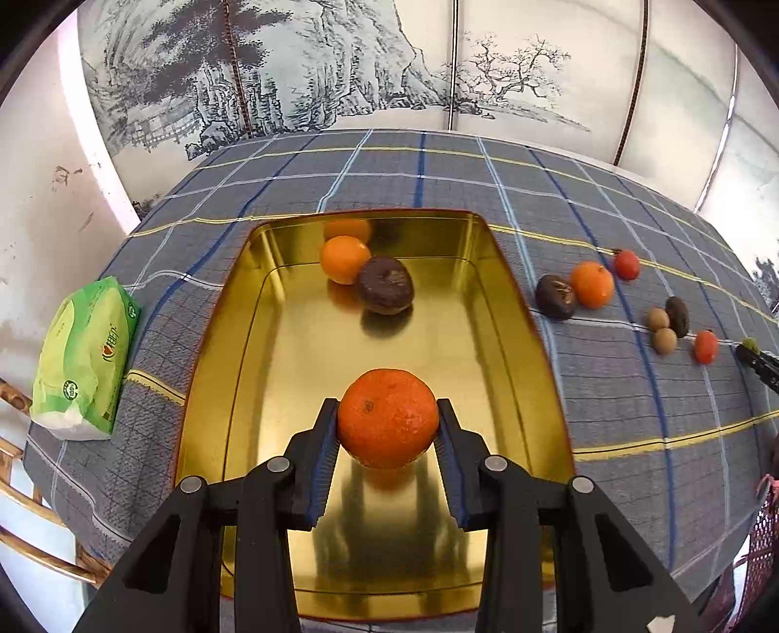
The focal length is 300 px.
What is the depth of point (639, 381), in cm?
17.0
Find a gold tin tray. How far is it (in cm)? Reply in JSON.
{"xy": [516, 312], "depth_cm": 16.1}
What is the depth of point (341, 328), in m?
0.21
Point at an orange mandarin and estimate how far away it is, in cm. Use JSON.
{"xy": [388, 418], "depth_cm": 9.5}
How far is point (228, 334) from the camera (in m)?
0.17
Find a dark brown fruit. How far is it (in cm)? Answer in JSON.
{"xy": [385, 285], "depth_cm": 19.4}
